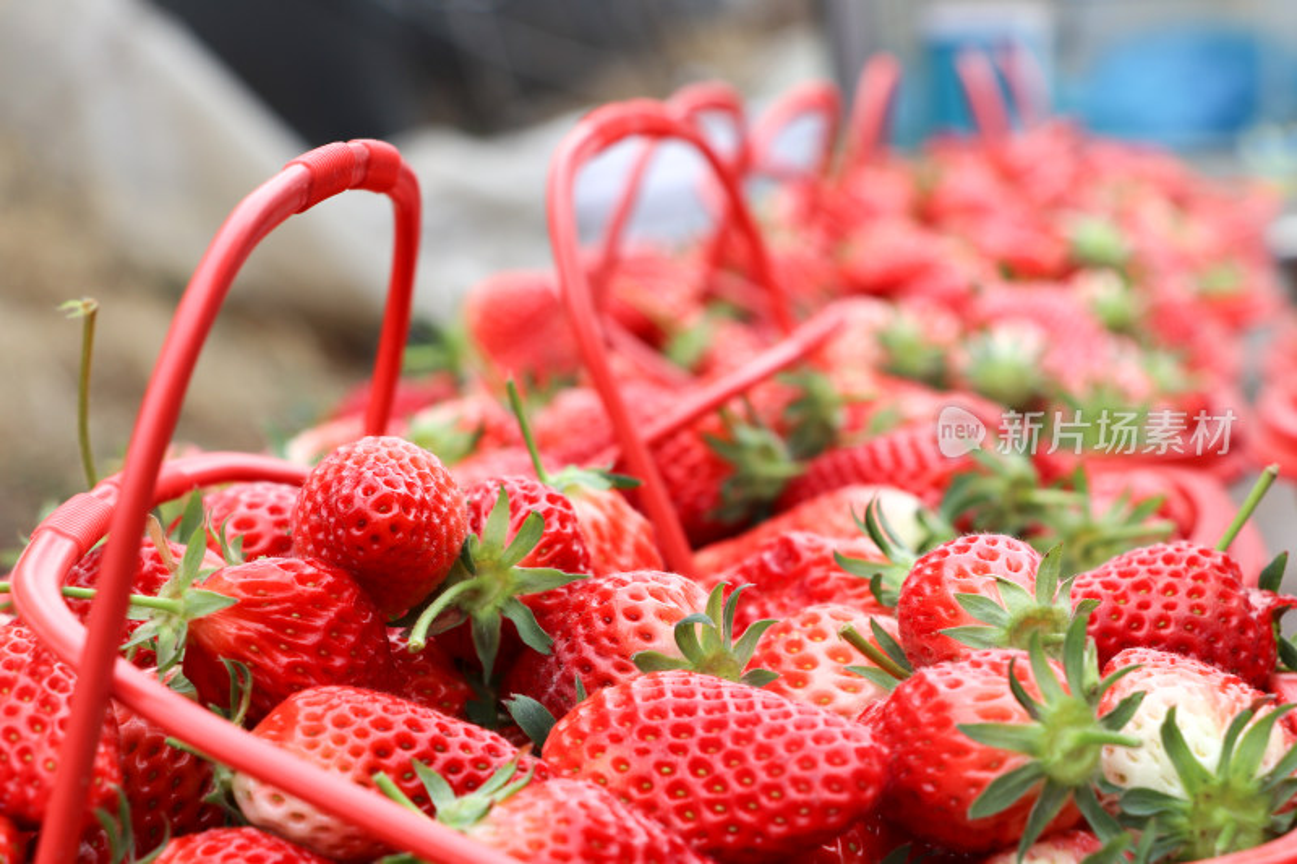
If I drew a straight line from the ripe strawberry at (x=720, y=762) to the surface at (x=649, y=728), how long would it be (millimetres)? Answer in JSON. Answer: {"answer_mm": 12}
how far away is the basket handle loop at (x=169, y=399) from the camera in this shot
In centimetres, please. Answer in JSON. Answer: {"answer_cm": 22.4}
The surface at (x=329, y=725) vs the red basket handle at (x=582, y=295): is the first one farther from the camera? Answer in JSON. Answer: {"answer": false}
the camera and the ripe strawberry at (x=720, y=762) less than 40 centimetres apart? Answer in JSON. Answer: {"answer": true}
